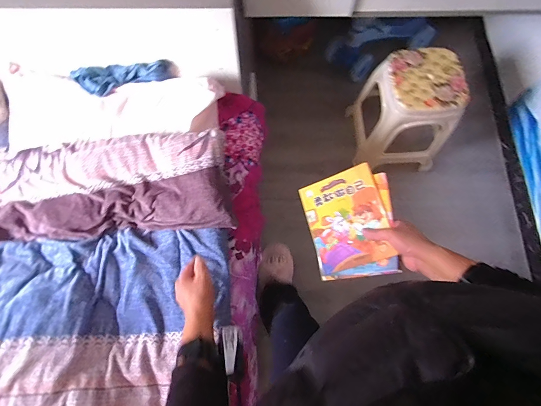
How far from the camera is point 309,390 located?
225mm

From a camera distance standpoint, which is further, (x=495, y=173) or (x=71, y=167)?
(x=495, y=173)

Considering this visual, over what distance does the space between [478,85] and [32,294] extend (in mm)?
1949

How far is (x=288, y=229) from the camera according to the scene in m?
1.46

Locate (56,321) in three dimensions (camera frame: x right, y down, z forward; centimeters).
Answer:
(-55.2, 30.4, 80.0)

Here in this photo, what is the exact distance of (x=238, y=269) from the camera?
0.96 meters

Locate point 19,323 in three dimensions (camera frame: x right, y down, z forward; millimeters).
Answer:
(-639, 307, 791)

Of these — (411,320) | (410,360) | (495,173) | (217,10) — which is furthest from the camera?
(495,173)

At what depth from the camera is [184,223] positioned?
90.4cm

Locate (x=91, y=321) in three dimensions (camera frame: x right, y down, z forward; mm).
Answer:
(-478, 316, 828)

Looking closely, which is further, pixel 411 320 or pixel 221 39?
pixel 221 39

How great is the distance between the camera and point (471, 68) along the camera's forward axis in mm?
1517

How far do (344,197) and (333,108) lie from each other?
3.611 ft

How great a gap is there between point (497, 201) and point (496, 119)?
15.42 inches

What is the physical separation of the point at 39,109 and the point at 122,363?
0.82 m

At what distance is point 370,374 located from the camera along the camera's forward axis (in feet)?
0.72

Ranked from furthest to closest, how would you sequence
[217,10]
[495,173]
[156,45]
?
[495,173], [156,45], [217,10]

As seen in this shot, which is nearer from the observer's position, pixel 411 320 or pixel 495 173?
pixel 411 320

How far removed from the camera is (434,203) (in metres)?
1.49

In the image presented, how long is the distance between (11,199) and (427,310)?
1118 millimetres

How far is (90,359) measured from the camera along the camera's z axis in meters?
0.79

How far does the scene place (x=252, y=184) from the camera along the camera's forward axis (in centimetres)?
105.7

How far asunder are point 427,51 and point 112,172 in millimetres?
1183
